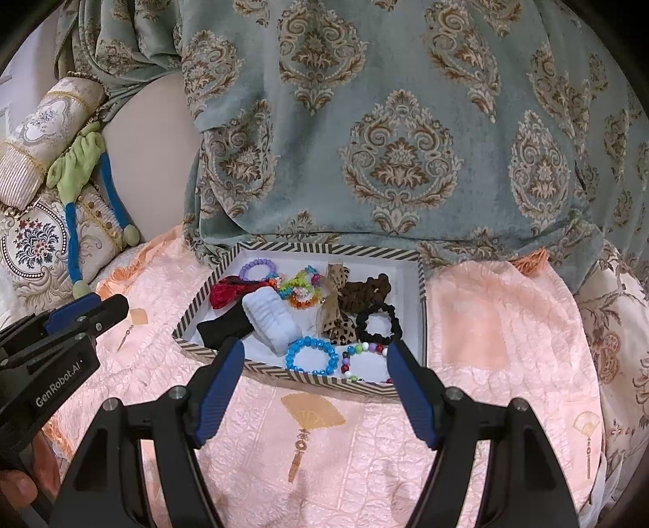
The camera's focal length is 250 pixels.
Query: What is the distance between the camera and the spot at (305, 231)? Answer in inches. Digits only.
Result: 17.9
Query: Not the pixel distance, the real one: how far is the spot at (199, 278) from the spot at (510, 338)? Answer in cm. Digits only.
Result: 54.9
